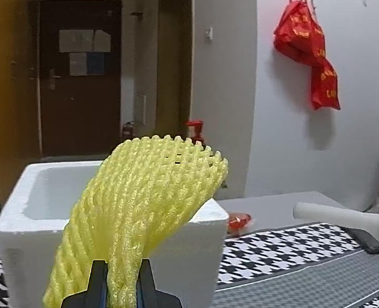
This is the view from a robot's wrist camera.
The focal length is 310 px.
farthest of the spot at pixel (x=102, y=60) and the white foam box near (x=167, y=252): spot at pixel (x=102, y=60)
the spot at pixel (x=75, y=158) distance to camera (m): 3.706
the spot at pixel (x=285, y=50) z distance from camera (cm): 149.2
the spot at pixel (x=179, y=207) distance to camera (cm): 13.8
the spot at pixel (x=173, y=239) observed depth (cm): 21.2
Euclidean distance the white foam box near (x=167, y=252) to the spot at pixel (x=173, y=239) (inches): 0.4
